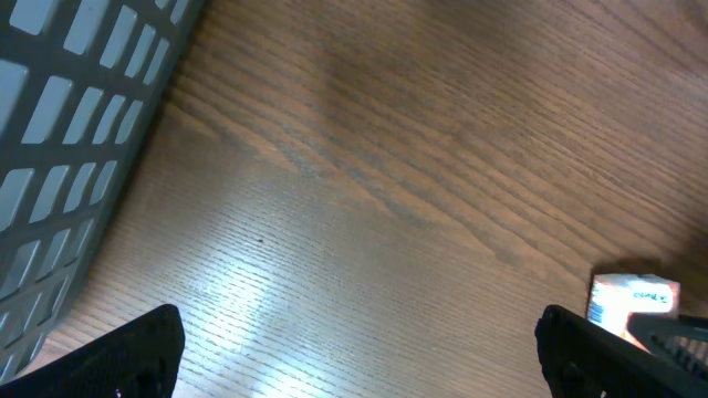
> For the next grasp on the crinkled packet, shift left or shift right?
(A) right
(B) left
(A)
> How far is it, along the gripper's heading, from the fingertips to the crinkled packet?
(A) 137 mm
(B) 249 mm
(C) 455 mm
(A)
